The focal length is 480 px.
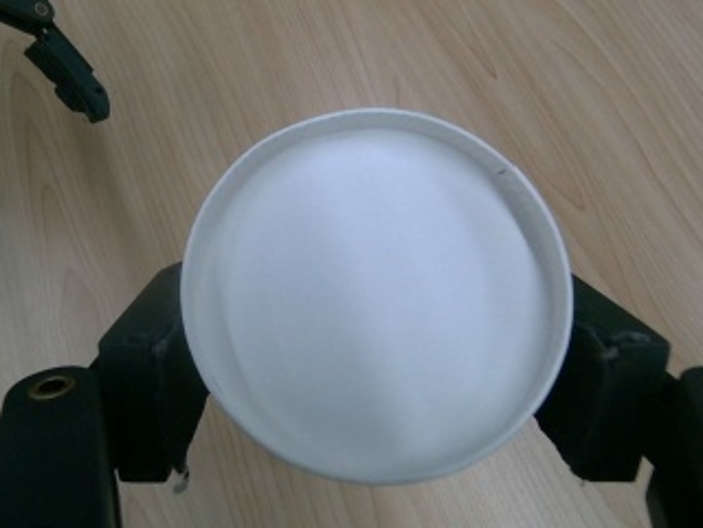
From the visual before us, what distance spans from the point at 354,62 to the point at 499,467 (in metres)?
0.248

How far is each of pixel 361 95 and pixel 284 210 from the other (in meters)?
0.239

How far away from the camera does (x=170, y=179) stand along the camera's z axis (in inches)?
11.00

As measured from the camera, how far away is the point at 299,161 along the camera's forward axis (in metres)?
0.081

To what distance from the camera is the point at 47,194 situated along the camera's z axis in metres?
0.275

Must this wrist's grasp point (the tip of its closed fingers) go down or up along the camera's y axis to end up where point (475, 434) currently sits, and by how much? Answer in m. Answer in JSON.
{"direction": "down", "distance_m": 0.019}

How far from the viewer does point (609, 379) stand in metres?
0.071

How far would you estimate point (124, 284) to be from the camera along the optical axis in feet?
0.855

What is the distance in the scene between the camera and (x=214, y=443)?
0.239 metres

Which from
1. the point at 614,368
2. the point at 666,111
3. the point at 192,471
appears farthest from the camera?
the point at 666,111

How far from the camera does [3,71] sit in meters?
0.297

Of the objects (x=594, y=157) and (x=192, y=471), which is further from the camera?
(x=594, y=157)

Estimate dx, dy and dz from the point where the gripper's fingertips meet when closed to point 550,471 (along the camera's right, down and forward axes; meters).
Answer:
(0.096, 0.096, 0.127)

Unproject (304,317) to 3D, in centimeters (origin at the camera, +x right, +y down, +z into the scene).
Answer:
(-0.8, 0.9, 7.6)

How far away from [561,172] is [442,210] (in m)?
0.235

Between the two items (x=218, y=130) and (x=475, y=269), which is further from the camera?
(x=218, y=130)

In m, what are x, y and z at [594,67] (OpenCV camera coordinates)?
(0.151, -0.123, 0.307)

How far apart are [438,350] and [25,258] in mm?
277

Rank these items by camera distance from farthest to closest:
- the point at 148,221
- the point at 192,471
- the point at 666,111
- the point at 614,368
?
1. the point at 666,111
2. the point at 148,221
3. the point at 192,471
4. the point at 614,368

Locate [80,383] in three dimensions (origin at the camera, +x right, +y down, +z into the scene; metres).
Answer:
(-0.038, 0.017, 0.064)

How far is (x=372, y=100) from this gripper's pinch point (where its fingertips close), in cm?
21.4

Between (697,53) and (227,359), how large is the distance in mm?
365

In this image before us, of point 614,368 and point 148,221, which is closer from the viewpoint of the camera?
point 614,368

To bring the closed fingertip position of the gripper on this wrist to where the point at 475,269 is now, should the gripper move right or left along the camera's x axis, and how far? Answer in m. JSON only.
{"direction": "right", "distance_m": 0.019}

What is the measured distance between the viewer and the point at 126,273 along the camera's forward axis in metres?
0.262

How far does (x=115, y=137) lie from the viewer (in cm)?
28.6

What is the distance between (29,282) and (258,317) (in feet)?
0.818
